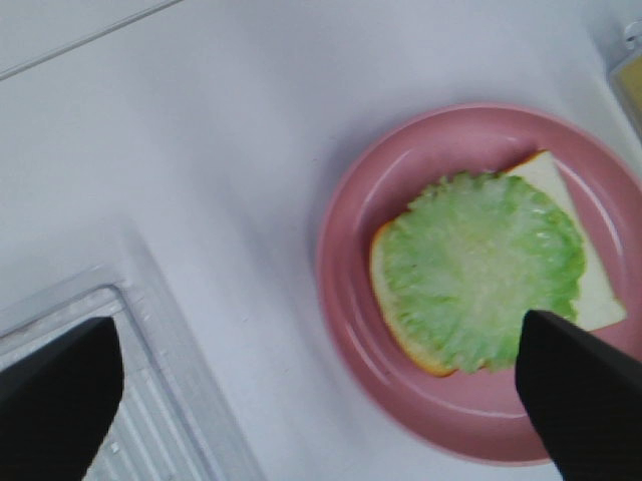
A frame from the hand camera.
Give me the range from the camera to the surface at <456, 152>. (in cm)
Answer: 31
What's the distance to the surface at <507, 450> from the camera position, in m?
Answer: 0.29
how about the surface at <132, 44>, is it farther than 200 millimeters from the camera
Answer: Yep
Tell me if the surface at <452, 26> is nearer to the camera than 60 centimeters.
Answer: Yep
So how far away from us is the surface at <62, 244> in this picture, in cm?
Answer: 32
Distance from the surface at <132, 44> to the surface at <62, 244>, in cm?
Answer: 14
